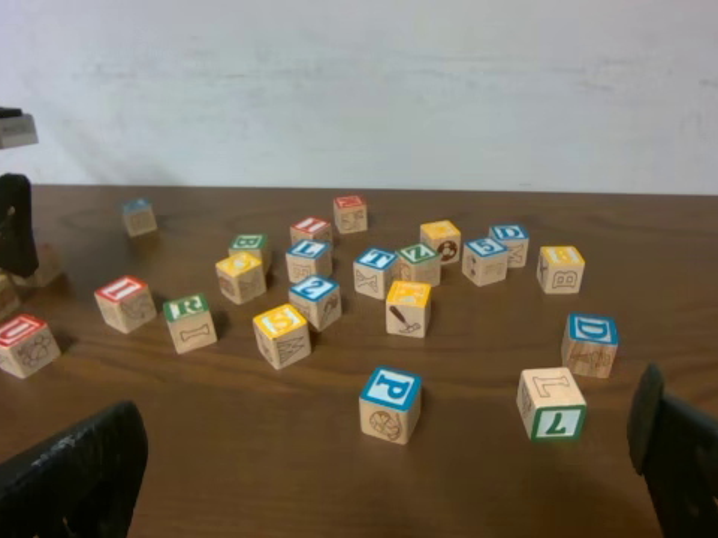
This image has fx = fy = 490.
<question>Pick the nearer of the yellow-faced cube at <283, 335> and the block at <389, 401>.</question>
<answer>The block.</answer>
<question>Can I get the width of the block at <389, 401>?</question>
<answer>Approximately 3.6 cm.</answer>
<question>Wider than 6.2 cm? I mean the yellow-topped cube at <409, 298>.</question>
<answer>No.</answer>
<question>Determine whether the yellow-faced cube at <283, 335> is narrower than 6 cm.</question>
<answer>Yes.</answer>
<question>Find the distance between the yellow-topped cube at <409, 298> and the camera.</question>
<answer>Approximately 36.8 cm.</answer>
